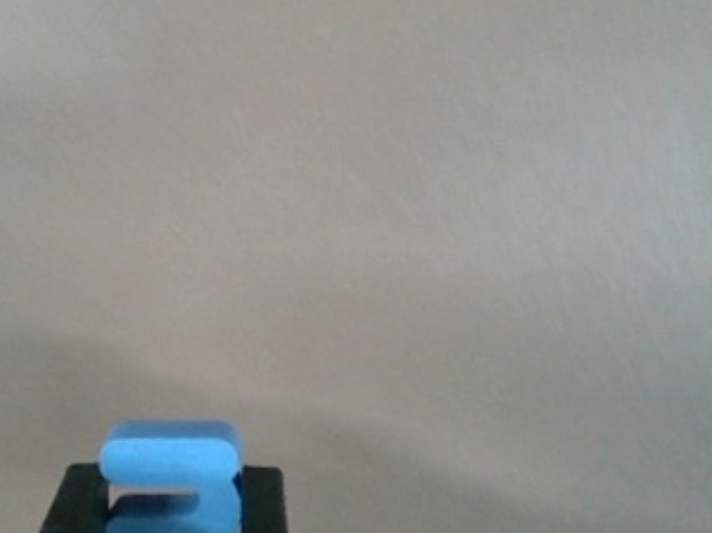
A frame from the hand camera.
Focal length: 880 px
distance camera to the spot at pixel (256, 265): 21.1 cm.
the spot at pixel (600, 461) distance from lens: 22.5 cm.
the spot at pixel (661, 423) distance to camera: 22.5 cm.
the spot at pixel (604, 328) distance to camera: 22.1 cm.
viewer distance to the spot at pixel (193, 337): 21.2 cm.
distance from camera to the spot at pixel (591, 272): 21.9 cm.
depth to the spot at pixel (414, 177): 21.2 cm.
